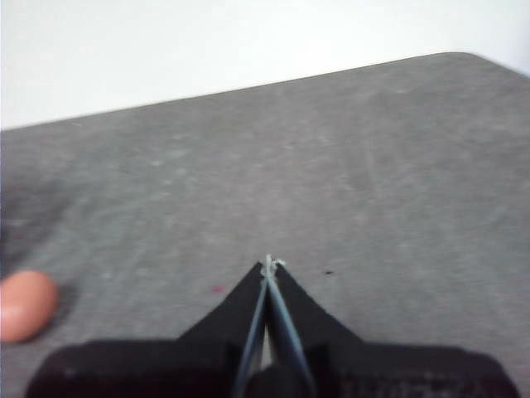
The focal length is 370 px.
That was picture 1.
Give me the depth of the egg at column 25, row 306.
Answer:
The depth is 10.6 in.
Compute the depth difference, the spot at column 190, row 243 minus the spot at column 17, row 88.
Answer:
Approximately -13.7 in.
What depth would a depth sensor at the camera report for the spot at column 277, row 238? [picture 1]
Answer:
That's 13.1 in.
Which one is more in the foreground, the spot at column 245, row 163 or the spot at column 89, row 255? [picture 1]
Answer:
The spot at column 89, row 255 is nearer the lens.
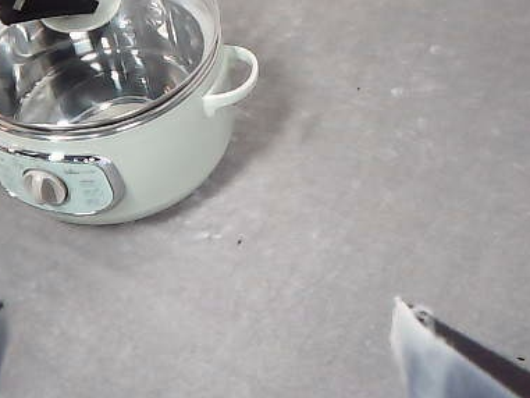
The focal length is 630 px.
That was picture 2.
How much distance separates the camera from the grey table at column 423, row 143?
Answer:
25.2 in.
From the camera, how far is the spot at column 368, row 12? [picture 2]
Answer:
Roughly 30.3 in from the viewpoint.
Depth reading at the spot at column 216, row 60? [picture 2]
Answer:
Depth: 21.0 in.
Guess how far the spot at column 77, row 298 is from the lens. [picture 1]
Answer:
Maybe 12.2 in.
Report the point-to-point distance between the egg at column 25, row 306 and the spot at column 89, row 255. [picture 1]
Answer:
Around 3.5 in.
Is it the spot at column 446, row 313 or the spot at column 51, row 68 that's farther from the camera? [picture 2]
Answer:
The farther one is the spot at column 51, row 68.
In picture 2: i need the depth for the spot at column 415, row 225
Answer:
Maybe 22.9 in.
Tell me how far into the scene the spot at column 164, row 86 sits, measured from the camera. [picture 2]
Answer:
Looks like 24.8 in.
